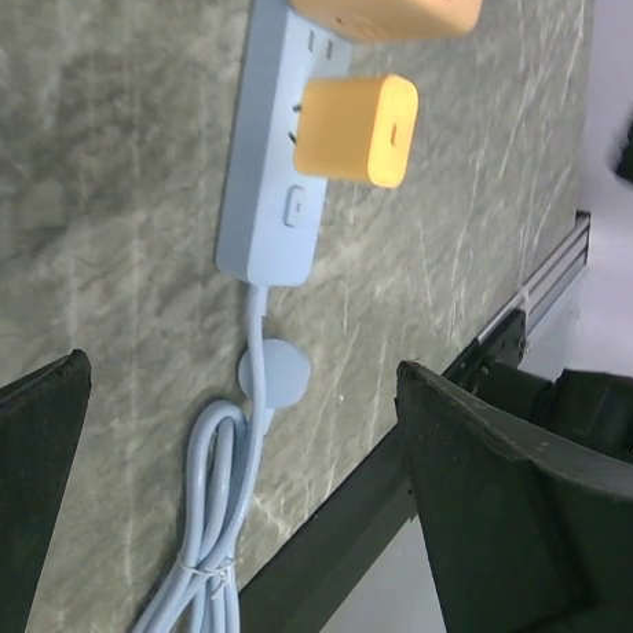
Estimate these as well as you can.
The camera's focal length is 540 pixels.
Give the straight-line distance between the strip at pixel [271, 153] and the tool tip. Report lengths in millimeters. 120 mm
